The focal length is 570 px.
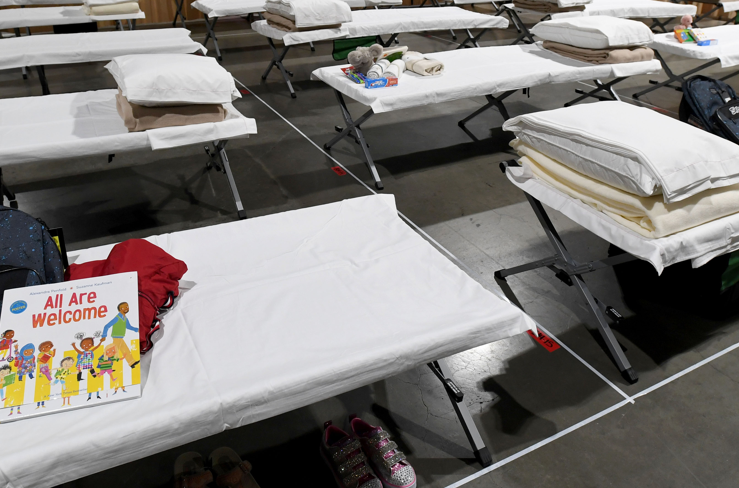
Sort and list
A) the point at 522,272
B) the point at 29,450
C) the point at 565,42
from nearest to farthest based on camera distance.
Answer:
the point at 29,450 → the point at 522,272 → the point at 565,42

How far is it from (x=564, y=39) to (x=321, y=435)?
3.15 meters

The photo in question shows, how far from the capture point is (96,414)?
44.4 inches

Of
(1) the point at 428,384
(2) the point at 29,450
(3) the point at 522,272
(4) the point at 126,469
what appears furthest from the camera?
(3) the point at 522,272

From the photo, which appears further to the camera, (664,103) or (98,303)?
(664,103)

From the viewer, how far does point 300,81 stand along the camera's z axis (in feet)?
16.5

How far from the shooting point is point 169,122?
240 cm

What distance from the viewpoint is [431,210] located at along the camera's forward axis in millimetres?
3007

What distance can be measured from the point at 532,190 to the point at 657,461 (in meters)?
0.90

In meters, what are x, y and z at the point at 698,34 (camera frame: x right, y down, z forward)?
(2.33, -1.51, 4.08)

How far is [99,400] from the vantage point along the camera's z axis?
1.14m

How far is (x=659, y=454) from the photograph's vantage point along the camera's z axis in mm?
1726

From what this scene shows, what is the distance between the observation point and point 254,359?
1287mm

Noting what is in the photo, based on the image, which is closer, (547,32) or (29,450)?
(29,450)

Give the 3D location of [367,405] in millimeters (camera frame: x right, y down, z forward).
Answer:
(-14, 493, 1817)

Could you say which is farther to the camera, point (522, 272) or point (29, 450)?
point (522, 272)

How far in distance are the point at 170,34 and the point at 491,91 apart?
240 centimetres

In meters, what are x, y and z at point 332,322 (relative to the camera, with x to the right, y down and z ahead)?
(-0.09, 0.19, 1.42)

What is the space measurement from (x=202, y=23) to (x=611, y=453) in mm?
6849

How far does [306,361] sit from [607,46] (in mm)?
3203

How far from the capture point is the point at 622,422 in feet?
5.98

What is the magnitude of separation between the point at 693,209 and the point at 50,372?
180 cm

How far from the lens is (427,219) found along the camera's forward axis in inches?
115
